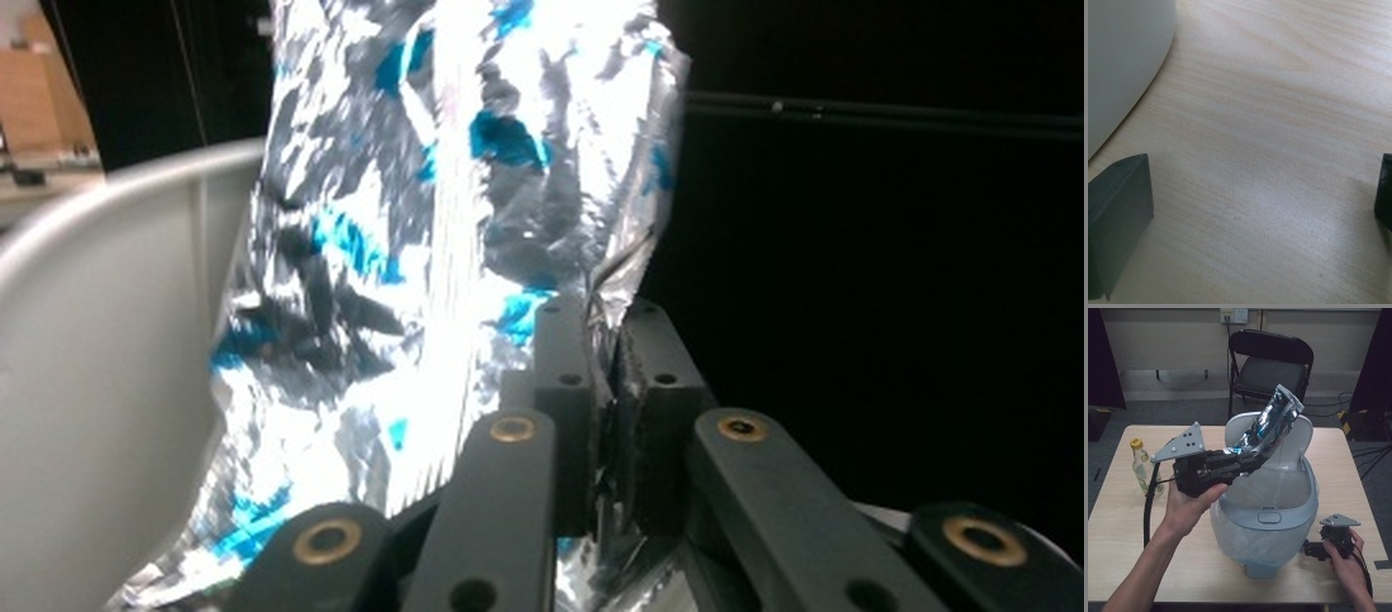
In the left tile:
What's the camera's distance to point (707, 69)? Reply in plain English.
From where the picture was taken, point (707, 69) is about 1019 millimeters away.
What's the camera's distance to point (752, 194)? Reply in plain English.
From where the picture was taken, point (752, 194) is about 1045 millimeters away.
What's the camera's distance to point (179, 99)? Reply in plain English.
From where the picture was taken, point (179, 99) is about 1238 millimeters away.
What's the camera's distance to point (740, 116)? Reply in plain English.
From where the picture was taken, point (740, 116) is about 1016 millimeters away.
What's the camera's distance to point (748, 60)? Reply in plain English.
From where the picture was taken, point (748, 60) is about 992 millimeters away.
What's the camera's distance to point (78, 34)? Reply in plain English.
From where the picture was taken, point (78, 34) is about 1062 millimeters away.
